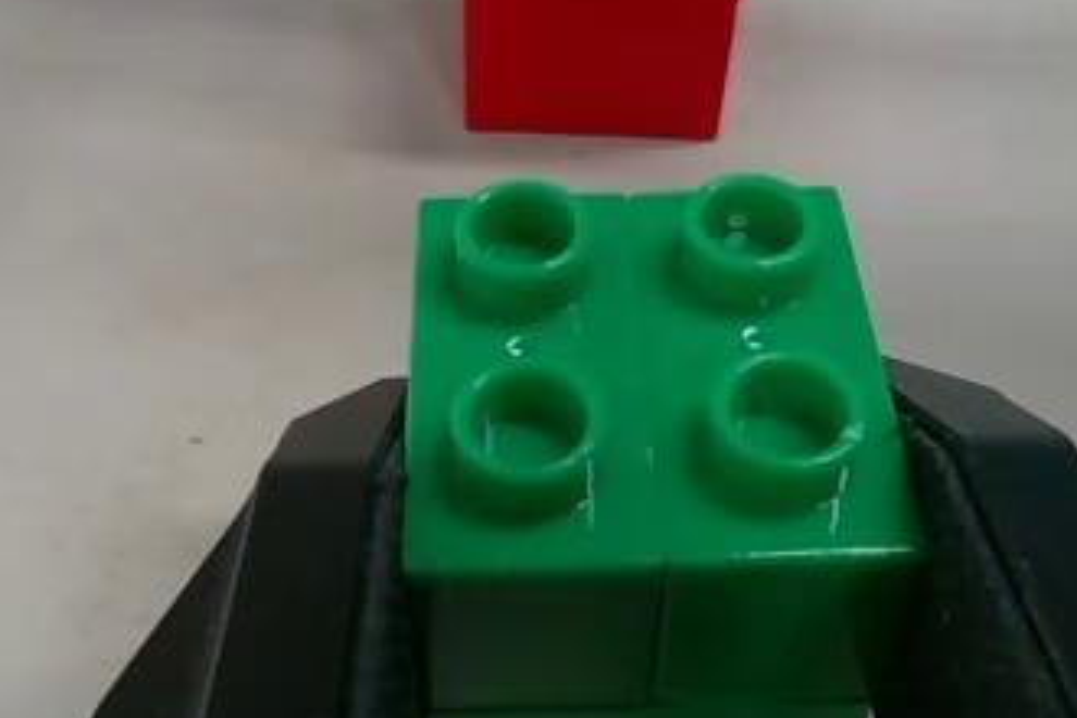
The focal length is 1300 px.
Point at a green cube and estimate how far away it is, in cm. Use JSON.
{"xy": [533, 520], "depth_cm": 8.0}
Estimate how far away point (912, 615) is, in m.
0.083
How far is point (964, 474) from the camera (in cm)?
7.7
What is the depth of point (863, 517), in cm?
8.0
